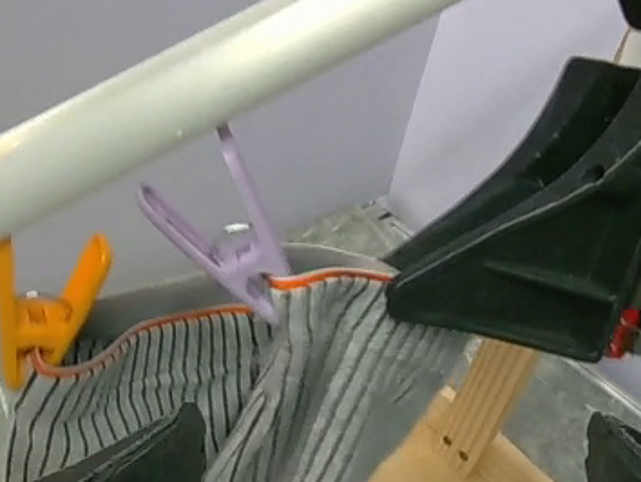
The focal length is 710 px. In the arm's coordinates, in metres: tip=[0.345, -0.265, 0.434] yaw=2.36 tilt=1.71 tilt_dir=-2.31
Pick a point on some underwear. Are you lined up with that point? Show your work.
Underwear: pixel (272, 448)
Where the gripper would land if it went straight down: below the picture
Gap right in the picture: about -0.025 m
Gap up in the picture: about 0.059 m
Picture right, in the arm's axes = (cos(yaw), sin(yaw)) = (cos(2.36), sin(2.36)) = (-0.710, 0.704)
Picture up, in the arm's axes = (-sin(yaw), cos(yaw)) = (-0.704, -0.710)
Move = gap right * picture right + gap up * picture up = -0.025 * (-0.710, 0.704) + 0.059 * (-0.704, -0.710) = (-0.024, -0.059) m
Goal = tip + move = (0.345, -0.265) + (-0.024, -0.059) = (0.321, -0.324) m
Distance to move = sqrt((-0.024)^2 + (-0.059)^2) = 0.064 m
Lined up (within 0.02 m)? 0.064 >= 0.02, so no
